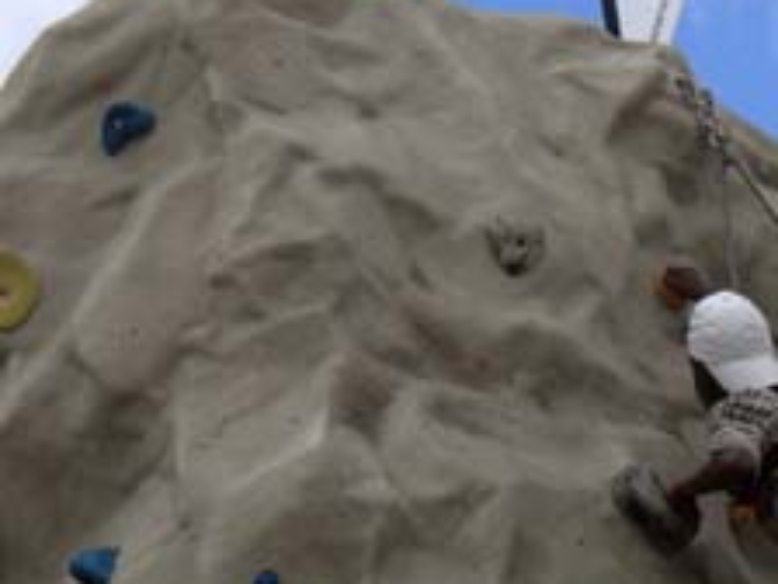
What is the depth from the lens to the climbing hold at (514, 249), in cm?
800.1
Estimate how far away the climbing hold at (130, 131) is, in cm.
817.2
